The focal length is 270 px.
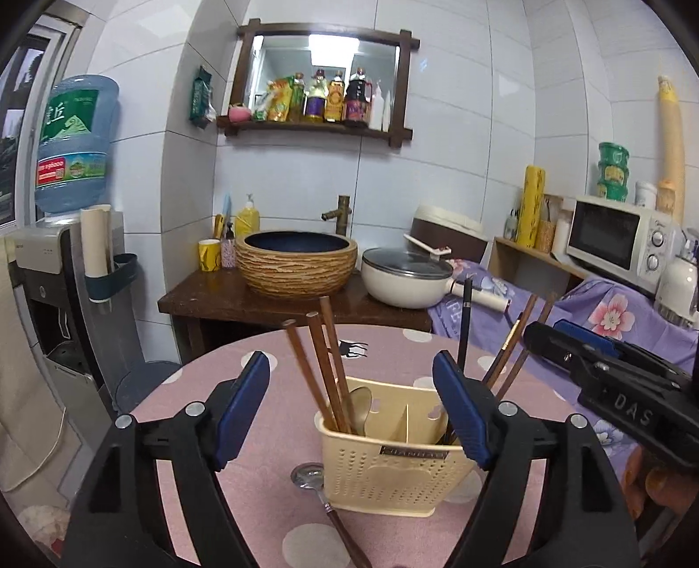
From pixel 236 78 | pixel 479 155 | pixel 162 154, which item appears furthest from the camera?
pixel 479 155

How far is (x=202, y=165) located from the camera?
0.839 metres

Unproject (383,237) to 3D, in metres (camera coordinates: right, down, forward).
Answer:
(0.143, -0.196, 1.136)

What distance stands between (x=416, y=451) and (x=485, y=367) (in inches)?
16.90

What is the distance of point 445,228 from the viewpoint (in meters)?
0.889

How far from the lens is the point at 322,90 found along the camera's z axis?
2.725ft

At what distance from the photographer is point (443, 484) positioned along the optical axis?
0.621 feet

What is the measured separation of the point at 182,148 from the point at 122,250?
1.224 feet

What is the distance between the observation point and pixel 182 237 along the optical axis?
30.58 inches

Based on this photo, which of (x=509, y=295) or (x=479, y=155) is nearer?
(x=509, y=295)

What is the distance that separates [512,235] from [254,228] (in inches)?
45.29

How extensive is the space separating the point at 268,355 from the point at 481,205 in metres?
1.113

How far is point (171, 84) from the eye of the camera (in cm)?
48.9

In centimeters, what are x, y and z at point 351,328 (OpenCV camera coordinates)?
(0.4, 10.6, 65.0)

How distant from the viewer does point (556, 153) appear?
0.891 metres

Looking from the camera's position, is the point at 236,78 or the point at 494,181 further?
the point at 494,181

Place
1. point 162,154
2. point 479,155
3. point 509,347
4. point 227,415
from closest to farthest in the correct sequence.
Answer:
point 227,415 → point 509,347 → point 162,154 → point 479,155

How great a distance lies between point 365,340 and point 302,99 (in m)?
0.885

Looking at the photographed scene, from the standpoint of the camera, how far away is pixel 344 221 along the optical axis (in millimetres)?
1016

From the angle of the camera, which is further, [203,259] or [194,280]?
[203,259]

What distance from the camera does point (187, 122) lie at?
638 millimetres

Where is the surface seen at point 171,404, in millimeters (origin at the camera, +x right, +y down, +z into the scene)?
(-282, 191, 332)

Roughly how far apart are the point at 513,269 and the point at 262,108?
53.86 inches
